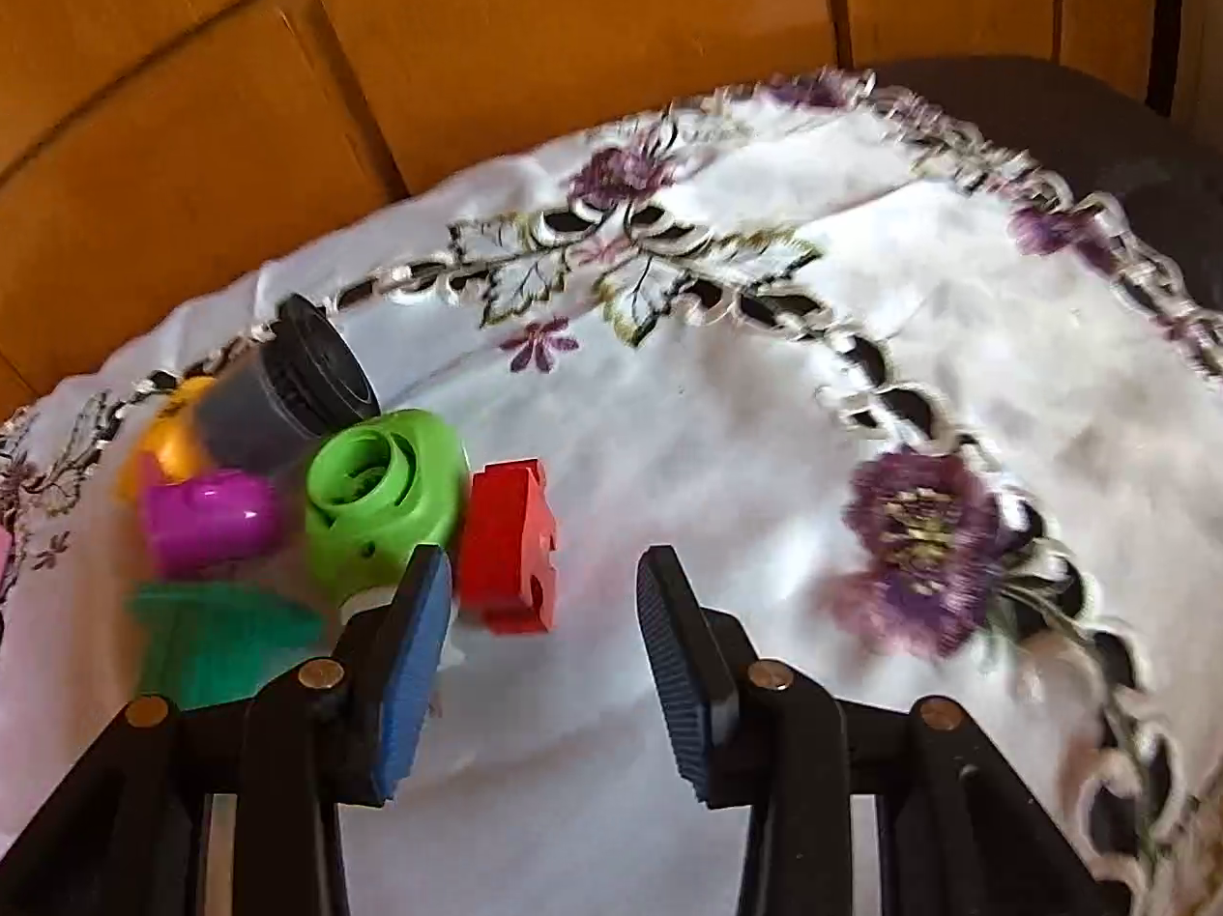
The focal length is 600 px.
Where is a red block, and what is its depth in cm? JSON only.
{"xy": [506, 551], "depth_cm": 13.5}
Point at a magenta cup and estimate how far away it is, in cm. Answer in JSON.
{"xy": [211, 517], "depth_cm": 16.8}
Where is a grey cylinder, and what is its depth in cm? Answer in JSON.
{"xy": [293, 396], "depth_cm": 18.8}
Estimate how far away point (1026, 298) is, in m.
0.169
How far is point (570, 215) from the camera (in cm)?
27.5
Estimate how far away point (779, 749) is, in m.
0.061
